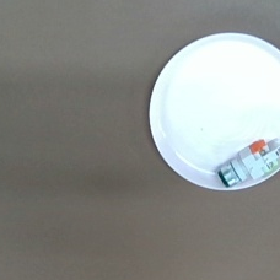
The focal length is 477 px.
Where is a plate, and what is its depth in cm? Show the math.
Location: (214, 90)
Edges: (228, 33), (228, 189)
Size in the image = 189 - 33 = 156 px
Actual size ≈ 18.0 cm
Depth = focal length × actual size / size in the image = 477 × 18.0 / 156 = 55.0 cm
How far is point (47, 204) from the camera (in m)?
0.62
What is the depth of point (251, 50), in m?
0.55
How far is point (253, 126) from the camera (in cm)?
57.7
